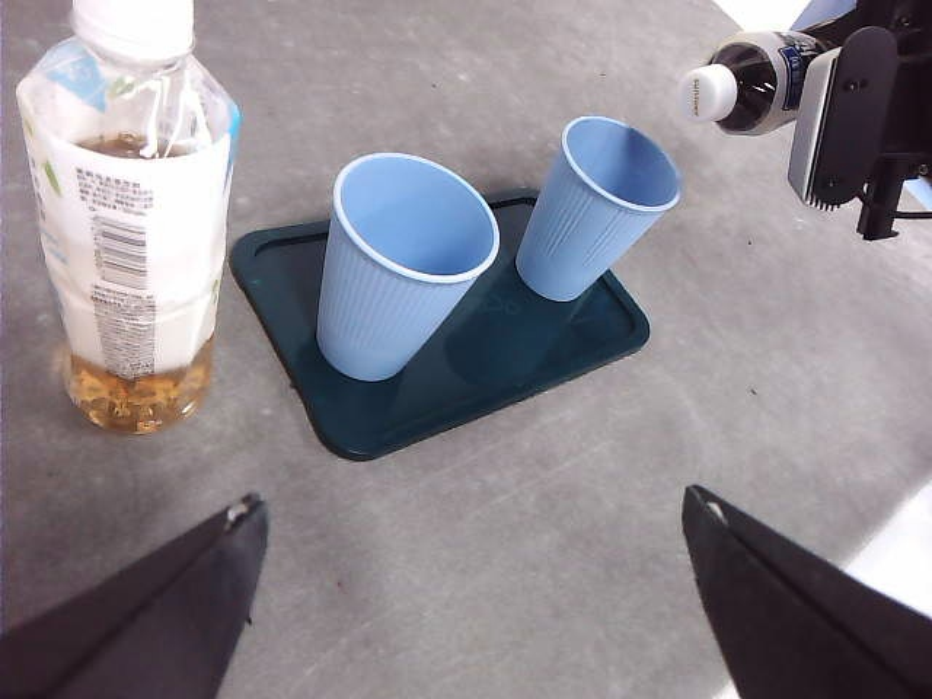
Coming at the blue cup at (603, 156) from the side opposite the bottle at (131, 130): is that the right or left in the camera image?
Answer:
right
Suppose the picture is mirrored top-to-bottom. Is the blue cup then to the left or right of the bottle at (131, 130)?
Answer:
right
